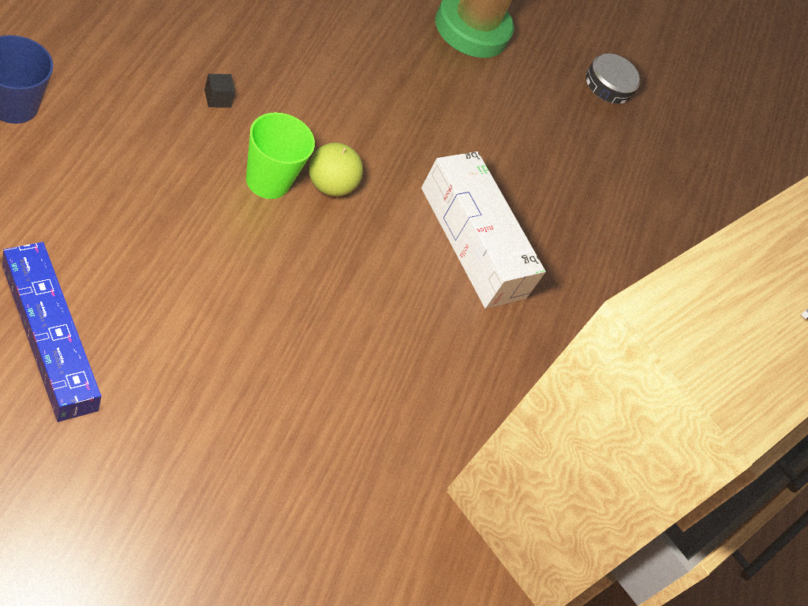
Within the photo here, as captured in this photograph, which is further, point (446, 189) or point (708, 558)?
point (446, 189)

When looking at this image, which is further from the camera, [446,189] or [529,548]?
[446,189]

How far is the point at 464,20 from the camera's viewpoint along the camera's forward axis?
5.692 ft

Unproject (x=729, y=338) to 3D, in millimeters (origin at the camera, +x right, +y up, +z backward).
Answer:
(297, -33, -1013)

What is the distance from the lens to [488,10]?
1704 millimetres

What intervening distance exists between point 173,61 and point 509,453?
75.4 cm

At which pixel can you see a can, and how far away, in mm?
(612, 78), 1777 mm

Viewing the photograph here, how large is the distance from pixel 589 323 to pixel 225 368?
48.6 cm

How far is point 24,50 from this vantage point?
4.579 feet

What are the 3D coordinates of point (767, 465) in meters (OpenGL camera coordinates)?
(0.314, -0.141, -0.958)

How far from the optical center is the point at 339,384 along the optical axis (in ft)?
4.427

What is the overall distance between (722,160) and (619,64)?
229 mm

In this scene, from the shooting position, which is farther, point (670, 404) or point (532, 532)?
point (532, 532)

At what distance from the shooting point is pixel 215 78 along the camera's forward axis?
4.961ft

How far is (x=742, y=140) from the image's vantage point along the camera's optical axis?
185.3cm

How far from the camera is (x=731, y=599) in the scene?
4.458 feet

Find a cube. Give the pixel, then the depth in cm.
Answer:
(219, 90), 150.3 cm

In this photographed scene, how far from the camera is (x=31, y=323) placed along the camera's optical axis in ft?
4.014

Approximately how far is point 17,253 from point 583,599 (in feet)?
2.439
